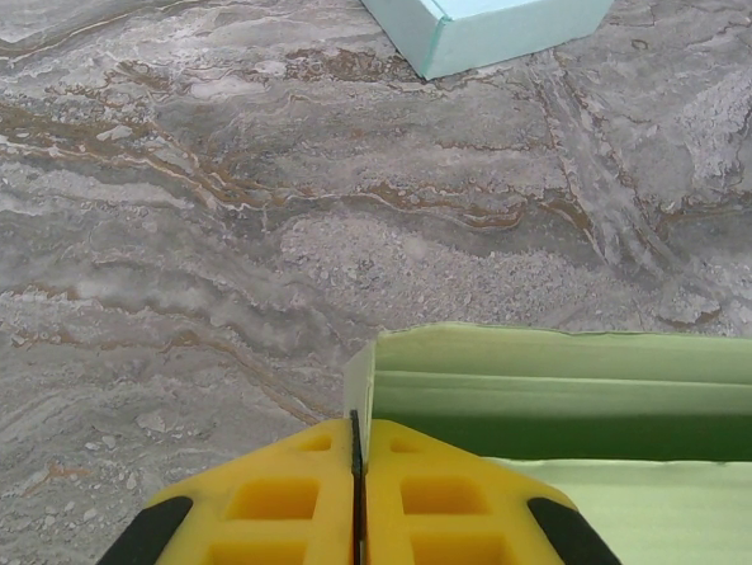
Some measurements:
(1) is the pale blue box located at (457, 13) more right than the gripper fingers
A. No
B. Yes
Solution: B
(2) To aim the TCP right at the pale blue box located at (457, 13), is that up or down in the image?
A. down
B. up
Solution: B
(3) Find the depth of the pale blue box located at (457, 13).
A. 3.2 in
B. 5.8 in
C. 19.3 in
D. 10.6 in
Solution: D
